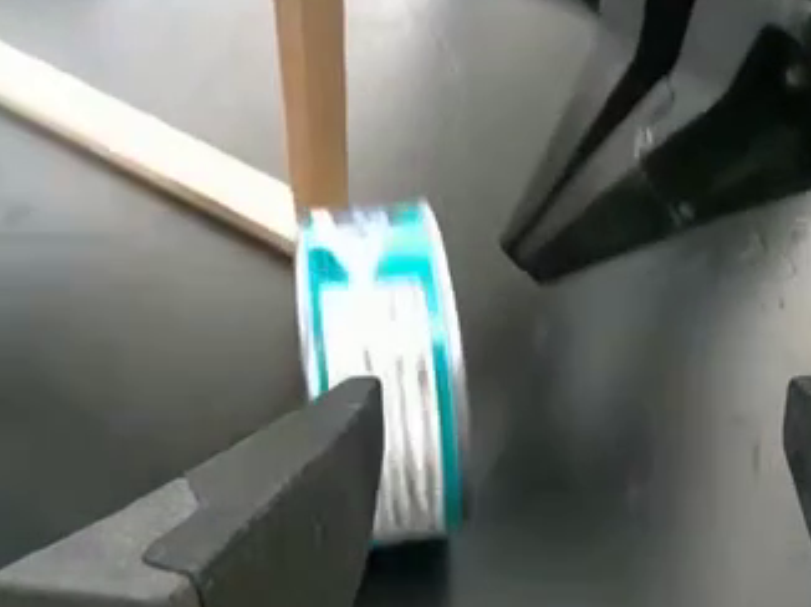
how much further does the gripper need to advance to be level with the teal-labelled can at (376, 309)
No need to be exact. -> The teal-labelled can at (376, 309) is 72 mm ahead.
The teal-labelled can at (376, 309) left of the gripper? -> Yes
